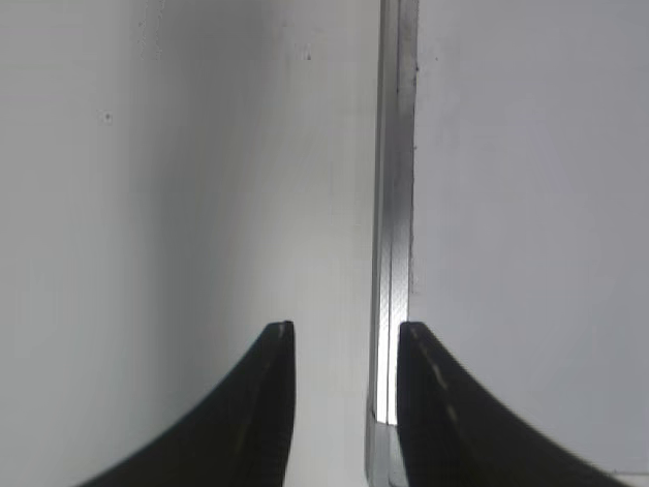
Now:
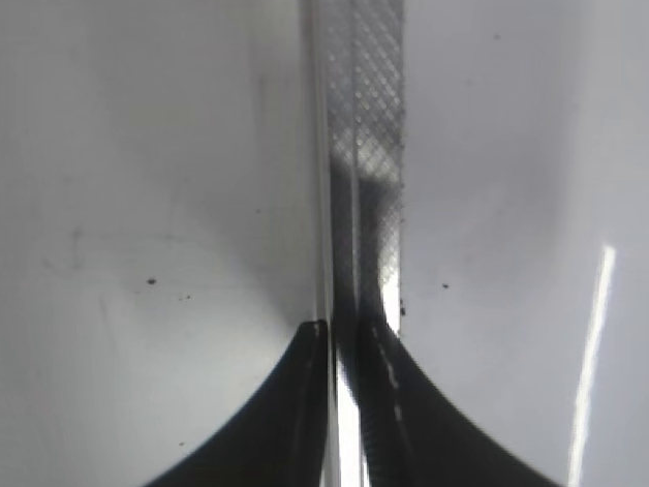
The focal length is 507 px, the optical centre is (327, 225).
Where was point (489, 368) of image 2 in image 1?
[459, 116]
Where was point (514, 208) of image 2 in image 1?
[469, 34]
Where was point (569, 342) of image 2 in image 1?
[500, 108]
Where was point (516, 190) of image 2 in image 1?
[469, 26]
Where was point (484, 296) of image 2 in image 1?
[456, 76]
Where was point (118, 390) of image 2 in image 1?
[286, 108]
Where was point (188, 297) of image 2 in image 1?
[323, 66]
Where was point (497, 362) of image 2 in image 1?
[463, 113]
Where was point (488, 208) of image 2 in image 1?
[457, 32]
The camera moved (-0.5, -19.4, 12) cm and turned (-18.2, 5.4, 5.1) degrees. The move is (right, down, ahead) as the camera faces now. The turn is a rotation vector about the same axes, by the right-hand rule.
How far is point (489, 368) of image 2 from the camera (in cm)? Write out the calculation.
Same point in image 1: (459, 116)
Lens distortion: small
Corrected for the turn = (459, 116) rotated by (18.2, -5.4, -5.1) degrees = (404, -78)
Parallax in y = -78 − 368 = -446 px
Pixels from centre = -78 − 225 = -303 px
Depth = (focal length × move down − pixels from centre × move ahead) ÷ parallax = (507 × (-19.4) − (-303) × 12) ÷ (-446) = (-9835.8 − (-3636)) ÷ (-446) = -6199.8 ÷ (-446) = 13.9 cm
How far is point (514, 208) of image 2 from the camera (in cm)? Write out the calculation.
Same point in image 1: (469, 34)
Lens distortion: small
Corrected for the turn = (469, 34) rotated by (18.2, -5.4, -5.1) degrees = (413, -189)
Parallax in y = -189 − 208 = -397 px
Pixels from centre = -189 − 225 = -414 px
Depth = (focal length × move down − pixels from centre × move ahead) ÷ parallax = (507 × (-19.4) − (-414) × 12) ÷ (-397) = (-9835.8 − (-4968)) ÷ (-397) = -4867.8 ÷ (-397) = 12.3 cm
